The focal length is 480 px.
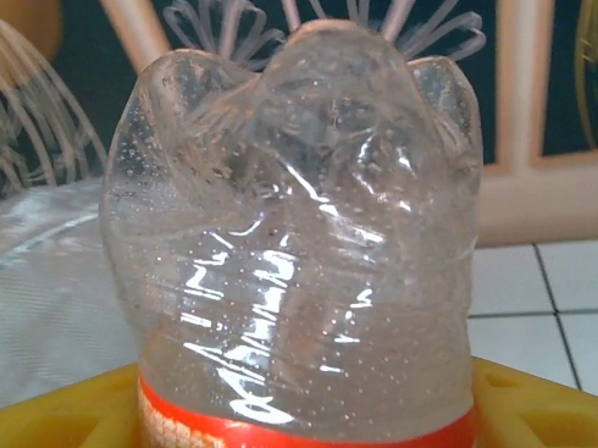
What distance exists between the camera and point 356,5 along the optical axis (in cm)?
42.2

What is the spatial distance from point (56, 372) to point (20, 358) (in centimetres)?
2.9

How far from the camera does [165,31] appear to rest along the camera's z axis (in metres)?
0.458

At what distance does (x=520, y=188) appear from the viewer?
53.6 cm

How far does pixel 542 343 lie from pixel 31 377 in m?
0.457

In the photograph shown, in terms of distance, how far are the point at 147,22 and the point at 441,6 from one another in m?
0.274

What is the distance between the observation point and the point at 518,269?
554mm

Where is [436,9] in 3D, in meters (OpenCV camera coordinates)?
(0.121, -0.190, 0.417)

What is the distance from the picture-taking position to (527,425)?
0.067 m

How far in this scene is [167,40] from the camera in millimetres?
465

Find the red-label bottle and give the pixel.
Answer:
(298, 275)

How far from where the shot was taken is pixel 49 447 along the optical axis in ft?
0.236

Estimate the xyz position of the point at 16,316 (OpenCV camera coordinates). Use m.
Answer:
(-0.198, 0.065, 0.337)

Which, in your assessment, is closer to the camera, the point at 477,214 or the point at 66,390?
the point at 66,390

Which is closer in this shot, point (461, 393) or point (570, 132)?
point (461, 393)

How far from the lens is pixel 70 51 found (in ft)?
1.590

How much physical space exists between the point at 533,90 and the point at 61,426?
0.493m

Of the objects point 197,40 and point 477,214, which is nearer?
point 197,40
